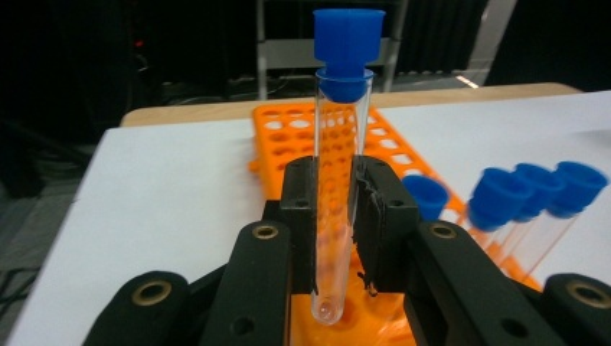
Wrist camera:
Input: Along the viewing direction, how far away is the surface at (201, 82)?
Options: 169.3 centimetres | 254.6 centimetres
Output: 169.3 centimetres
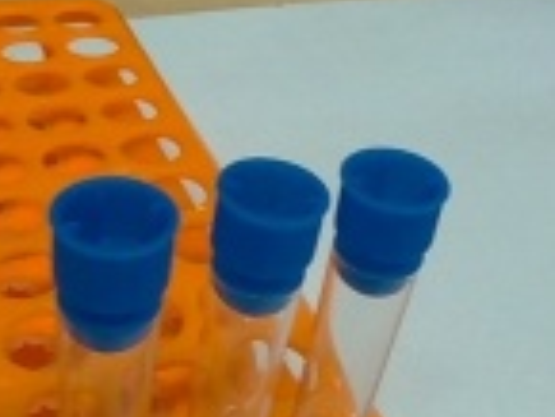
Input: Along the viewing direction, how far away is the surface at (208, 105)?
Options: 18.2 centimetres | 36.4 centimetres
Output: 36.4 centimetres
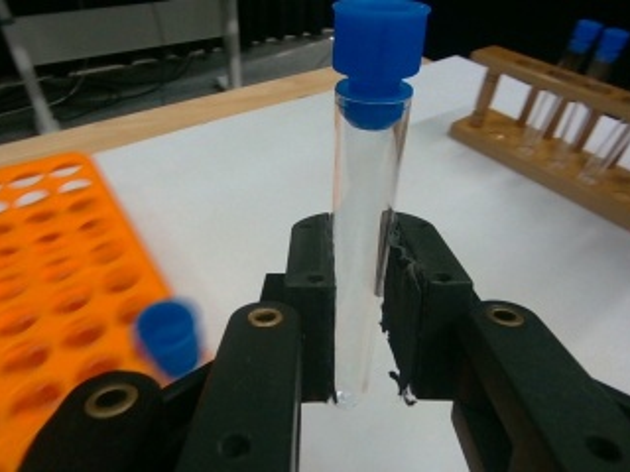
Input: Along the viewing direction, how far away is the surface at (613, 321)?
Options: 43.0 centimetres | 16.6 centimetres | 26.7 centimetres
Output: 26.7 centimetres
